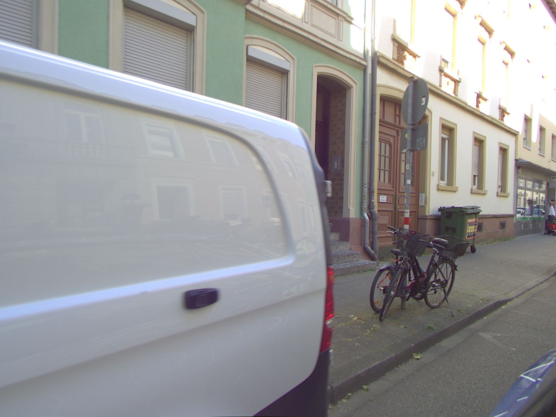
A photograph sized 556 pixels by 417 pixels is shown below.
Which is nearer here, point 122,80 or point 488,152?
point 122,80

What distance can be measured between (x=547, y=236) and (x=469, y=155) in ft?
24.8

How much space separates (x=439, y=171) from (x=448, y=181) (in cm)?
126

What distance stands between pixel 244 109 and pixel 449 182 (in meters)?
11.8

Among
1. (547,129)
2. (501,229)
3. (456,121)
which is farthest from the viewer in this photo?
(547,129)

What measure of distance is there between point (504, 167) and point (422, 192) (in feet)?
25.3

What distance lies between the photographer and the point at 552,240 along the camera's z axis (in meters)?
15.0

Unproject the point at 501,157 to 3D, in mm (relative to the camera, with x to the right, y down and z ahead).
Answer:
(9036, -2010, 14685)

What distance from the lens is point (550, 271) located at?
8.46m

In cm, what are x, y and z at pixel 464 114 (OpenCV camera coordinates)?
(620, -303, 1199)

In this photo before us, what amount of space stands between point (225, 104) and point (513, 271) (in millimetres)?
8980

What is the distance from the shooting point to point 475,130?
1274 centimetres

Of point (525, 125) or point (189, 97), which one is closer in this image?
point (189, 97)

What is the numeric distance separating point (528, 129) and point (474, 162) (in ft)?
25.3

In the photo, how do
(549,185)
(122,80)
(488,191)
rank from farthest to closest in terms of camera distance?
(549,185) → (488,191) → (122,80)

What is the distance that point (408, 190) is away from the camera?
9.84 meters

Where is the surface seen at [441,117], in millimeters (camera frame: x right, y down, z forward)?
(4854, -2632, 10689)

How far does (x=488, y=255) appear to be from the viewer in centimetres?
995

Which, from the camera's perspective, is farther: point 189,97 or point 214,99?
point 189,97

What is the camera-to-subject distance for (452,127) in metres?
11.7

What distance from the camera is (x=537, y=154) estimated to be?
18228 millimetres

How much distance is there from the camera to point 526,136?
59.7 ft

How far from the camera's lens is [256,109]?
1500 mm
